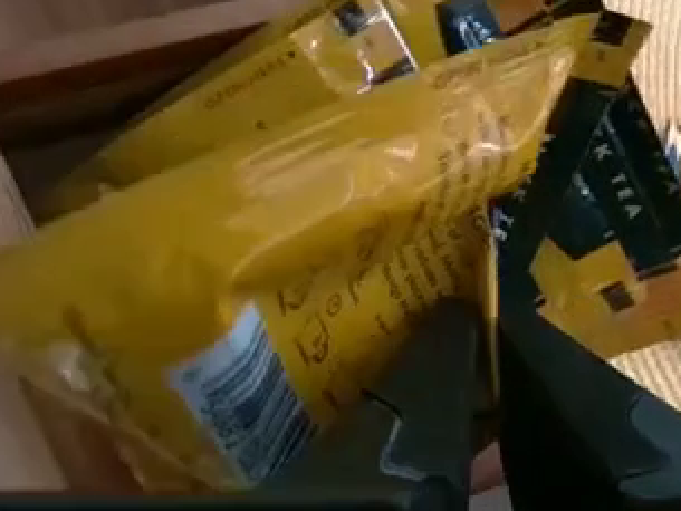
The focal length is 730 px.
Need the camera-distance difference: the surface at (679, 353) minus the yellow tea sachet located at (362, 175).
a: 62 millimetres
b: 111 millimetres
b
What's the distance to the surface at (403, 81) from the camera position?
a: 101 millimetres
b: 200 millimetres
a
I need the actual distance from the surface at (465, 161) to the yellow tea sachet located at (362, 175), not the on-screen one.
15 millimetres
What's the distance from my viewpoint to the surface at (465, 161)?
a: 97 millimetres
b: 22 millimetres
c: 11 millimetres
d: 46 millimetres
a
